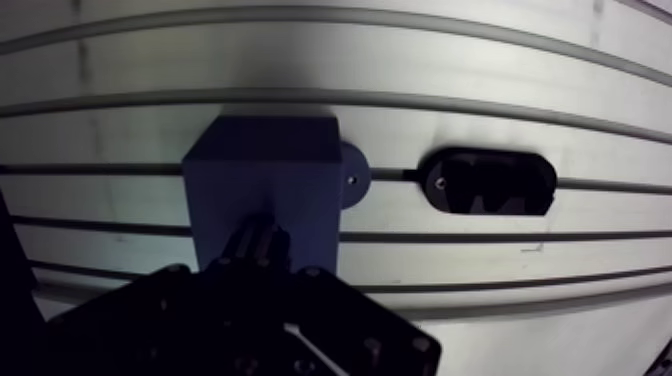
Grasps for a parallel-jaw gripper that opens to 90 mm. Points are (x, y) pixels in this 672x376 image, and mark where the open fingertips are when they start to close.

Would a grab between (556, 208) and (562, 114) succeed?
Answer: No

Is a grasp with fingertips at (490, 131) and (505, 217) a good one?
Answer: Yes

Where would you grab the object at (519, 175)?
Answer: [[493, 124], [493, 223]]

